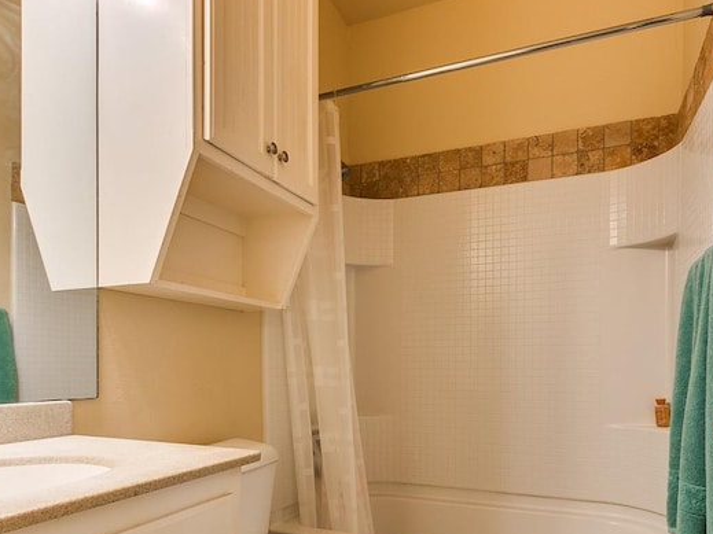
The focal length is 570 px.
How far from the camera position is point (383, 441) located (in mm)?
2701

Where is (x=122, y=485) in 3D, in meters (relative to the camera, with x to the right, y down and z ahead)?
(-0.32, 0.30, 0.76)

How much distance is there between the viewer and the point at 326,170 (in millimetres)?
2152

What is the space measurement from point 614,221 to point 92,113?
2044 mm

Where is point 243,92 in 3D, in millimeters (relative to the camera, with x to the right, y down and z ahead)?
(-288, -444, 1437)

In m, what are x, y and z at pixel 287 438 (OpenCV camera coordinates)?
(-0.27, 0.66, 2.17)

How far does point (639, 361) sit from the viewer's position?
2372 mm

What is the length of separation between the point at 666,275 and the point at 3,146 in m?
2.36

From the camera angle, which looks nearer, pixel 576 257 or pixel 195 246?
pixel 195 246

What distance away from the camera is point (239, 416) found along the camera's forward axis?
6.39 ft

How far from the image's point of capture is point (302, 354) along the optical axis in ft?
6.87

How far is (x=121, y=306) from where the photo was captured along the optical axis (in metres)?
1.46

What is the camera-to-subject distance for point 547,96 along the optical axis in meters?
2.62

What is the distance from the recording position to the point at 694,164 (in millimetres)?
1926

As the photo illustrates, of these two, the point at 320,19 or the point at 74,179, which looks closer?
the point at 74,179

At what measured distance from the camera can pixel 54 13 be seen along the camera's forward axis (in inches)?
53.7

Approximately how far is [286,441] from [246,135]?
1.24 metres

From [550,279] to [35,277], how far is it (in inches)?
80.0

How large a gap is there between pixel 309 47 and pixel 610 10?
4.95ft

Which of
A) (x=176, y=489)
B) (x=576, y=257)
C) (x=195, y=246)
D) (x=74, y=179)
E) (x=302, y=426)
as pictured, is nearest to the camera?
(x=176, y=489)

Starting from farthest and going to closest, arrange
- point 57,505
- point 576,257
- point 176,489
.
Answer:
1. point 576,257
2. point 176,489
3. point 57,505

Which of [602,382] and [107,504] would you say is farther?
[602,382]

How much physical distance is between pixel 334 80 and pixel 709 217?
1841 millimetres
